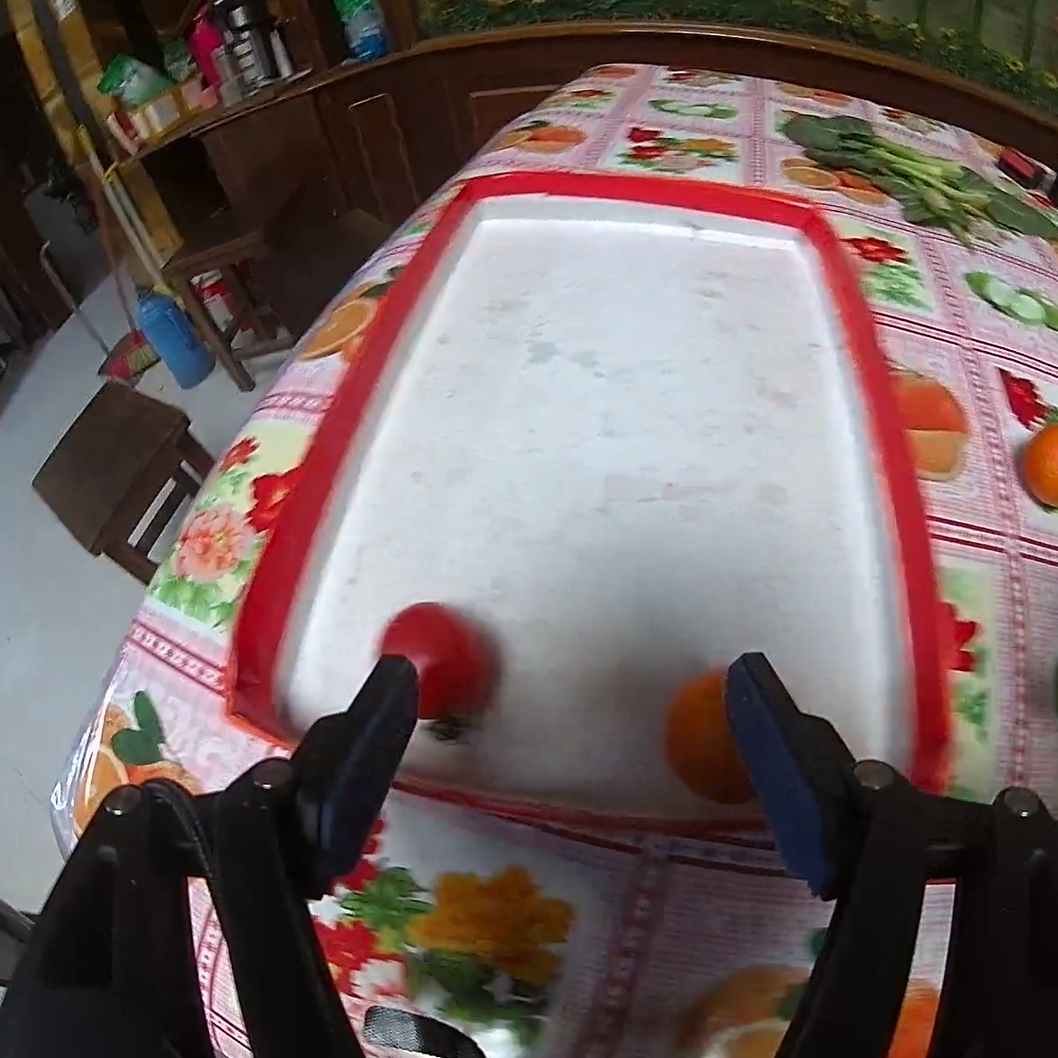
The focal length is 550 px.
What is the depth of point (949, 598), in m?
0.16
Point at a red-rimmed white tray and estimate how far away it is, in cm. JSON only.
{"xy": [610, 427], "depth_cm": 20.6}
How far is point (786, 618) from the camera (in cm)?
16.2
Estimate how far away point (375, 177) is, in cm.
117.7
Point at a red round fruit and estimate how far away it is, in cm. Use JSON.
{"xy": [449, 658], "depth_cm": 14.2}
